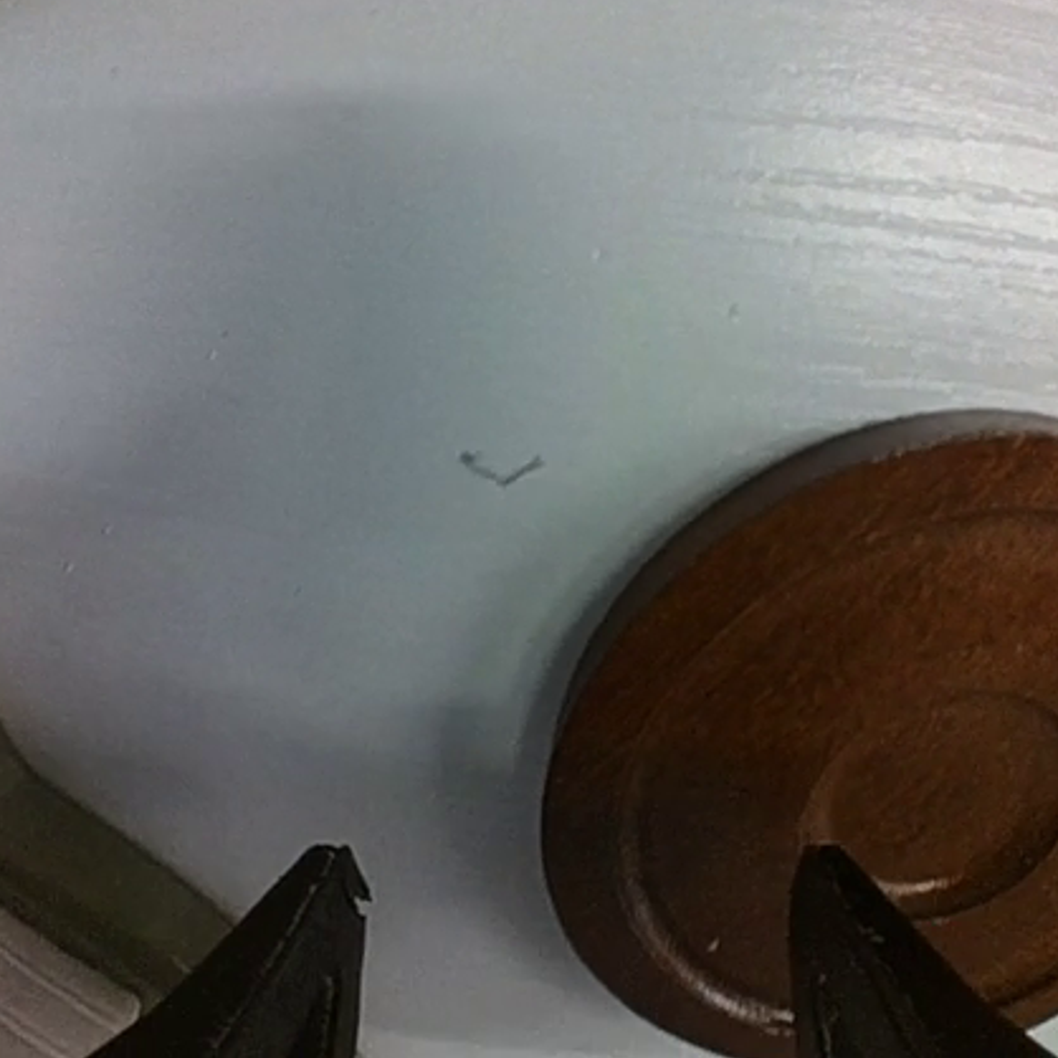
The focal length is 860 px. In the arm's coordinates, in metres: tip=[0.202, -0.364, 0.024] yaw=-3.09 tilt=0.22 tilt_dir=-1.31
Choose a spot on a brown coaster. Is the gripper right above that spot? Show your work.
Brown coaster: pixel (970, 649)
Going straight down, the gripper lands at: (584, 838)
Gap right in the image ≈ 0.046 m
Gap up in the image ≈ 0.028 m
Image right, in the arm's axes = (cos(yaw), sin(yaw)) = (cos(-3.09), sin(-3.09)) = (-0.999, -0.052)
Image up, in the arm's axes = (-sin(yaw), cos(yaw)) = (0.052, -0.999)
Move = gap right × image right + gap up × image up = 0.046 × (-0.999, -0.052) + 0.028 × (0.052, -0.999) = (-0.044, -0.030) m
Target = tip + move = (0.202, -0.364) + (-0.044, -0.030) = (0.158, -0.394) m
Distance to move = √((-0.044)² + (-0.030)²) = 0.053 m
Lined up (within 0.02 m)? 0.053 ≥ 0.02, so no
